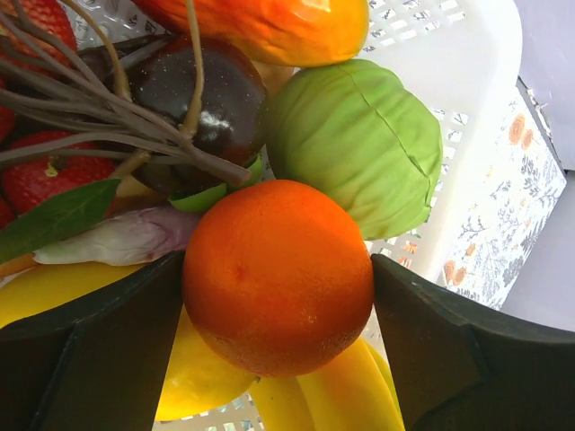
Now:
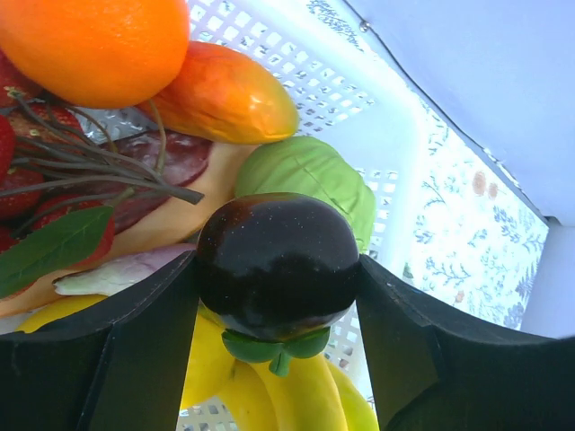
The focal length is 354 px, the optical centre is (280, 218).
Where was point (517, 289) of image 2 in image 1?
[522, 243]
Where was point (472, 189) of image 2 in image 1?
[508, 135]
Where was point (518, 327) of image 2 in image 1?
[514, 279]
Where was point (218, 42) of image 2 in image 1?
out of view
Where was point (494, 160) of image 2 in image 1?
[534, 103]
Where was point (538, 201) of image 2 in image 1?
[563, 153]
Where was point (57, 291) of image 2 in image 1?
[36, 259]
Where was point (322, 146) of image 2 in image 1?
[390, 77]
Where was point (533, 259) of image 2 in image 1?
[544, 214]
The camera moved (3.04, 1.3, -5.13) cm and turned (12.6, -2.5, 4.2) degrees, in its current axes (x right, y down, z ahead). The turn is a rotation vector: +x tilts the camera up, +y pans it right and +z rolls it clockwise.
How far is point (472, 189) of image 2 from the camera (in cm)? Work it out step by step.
In image 1: (508, 135)
Lens distortion: small
With the camera's turn undone = (508, 135) rotated by (-12.6, 2.5, -4.2) degrees = (519, 196)
Shift in x = 519 - 472 = 47 px
Pixels from centre = 519 - 280 = 239 px
Depth = (focal length · move right - pixels from centre · move ahead) / shift = (354 · 3.04 - 239 · (-5.13)) / 47 = (1076.16 - (-1226.07)) / 47 = 2302.23 / 47 = 49.0 cm
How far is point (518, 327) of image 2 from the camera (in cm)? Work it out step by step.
In image 1: (514, 279)
Lens distortion: small
With the camera's turn undone = (514, 279) rotated by (-12.6, 2.5, -4.2) degrees = (560, 347)
Shift in x = 560 - 518 = 42 px
Pixels from centre = 560 - 280 = 280 px
Depth = (focal length · move right - pixels from centre · move ahead) / shift = (354 · 3.04 - 280 · (-5.13)) / 42 = (1076.16 - (-1436.4)) / 42 = 2512.56 / 42 = 59.8 cm
